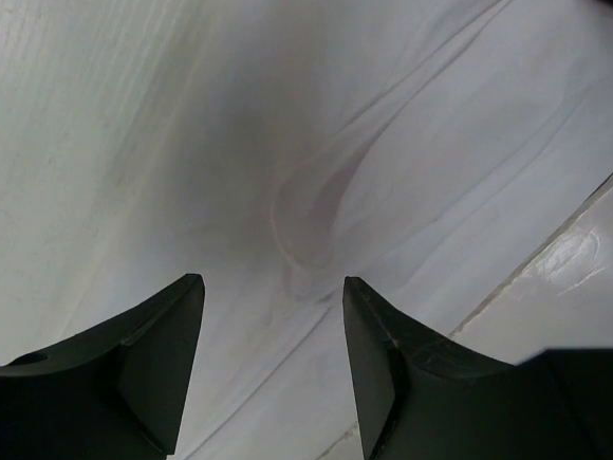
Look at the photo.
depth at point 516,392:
4 centimetres.
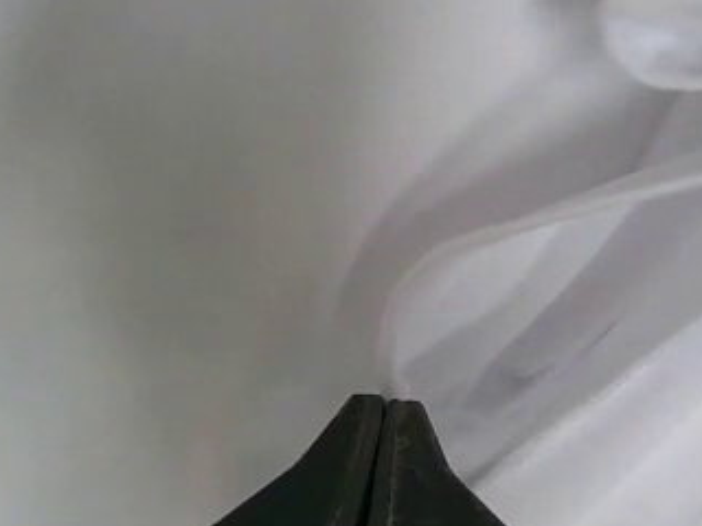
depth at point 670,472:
22 centimetres.
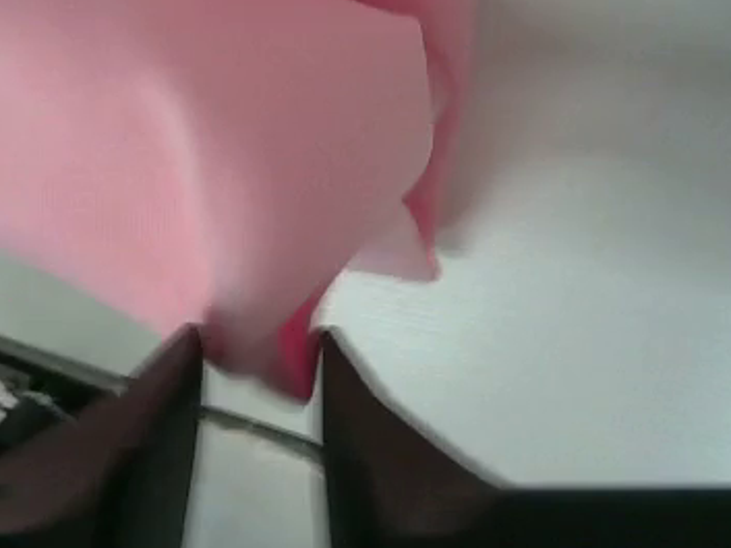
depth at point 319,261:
15 centimetres.
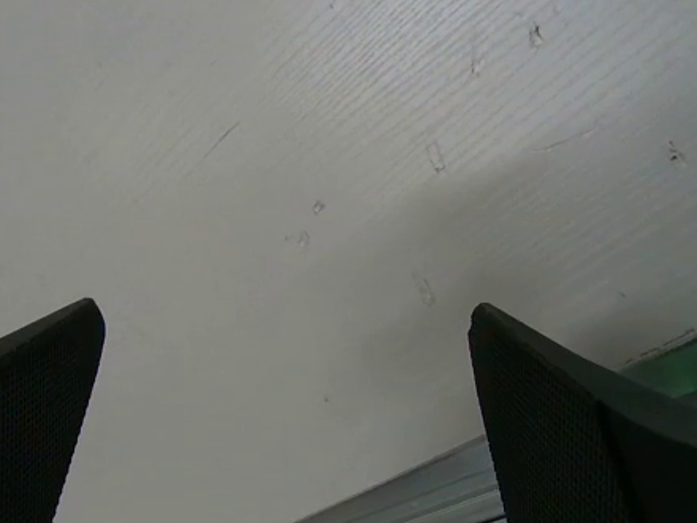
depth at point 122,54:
27 centimetres.
